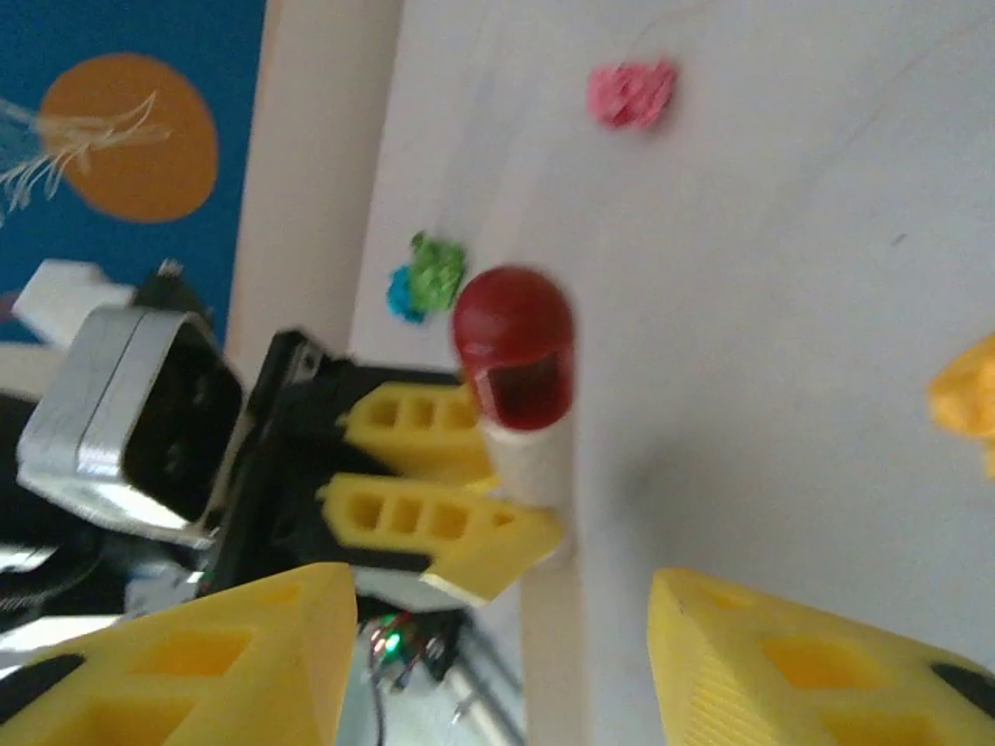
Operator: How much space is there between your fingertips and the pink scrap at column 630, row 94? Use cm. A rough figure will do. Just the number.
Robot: 30
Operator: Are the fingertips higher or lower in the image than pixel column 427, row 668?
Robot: higher
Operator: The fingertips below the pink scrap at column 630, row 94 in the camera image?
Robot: yes
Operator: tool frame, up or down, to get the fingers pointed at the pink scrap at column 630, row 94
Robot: up
